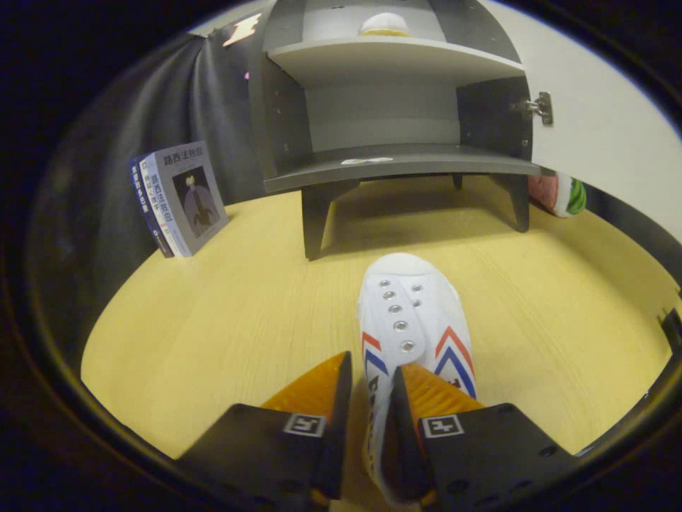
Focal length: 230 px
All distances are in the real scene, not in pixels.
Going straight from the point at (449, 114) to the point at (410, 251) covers 42.3 centimeters.
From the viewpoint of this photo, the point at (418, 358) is 11.9 centimeters away.
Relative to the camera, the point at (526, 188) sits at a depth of 25.2 centimeters.
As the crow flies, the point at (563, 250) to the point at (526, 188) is 12.2 centimeters.
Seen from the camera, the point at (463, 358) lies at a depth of 11.7 centimeters.
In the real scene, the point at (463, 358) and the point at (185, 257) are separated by 52.7 centimeters, point to point.
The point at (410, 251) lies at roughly 29.4 centimeters from the camera.
